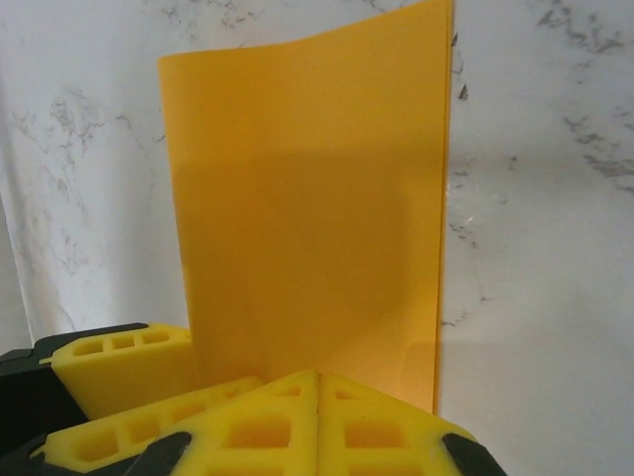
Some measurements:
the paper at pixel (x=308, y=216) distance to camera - 4.4 inches
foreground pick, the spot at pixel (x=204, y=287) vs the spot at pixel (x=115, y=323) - the spot at pixel (x=204, y=287)
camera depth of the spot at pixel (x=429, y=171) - 3.3 inches
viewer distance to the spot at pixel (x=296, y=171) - 4.4 inches
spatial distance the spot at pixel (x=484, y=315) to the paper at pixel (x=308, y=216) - 2.1 inches
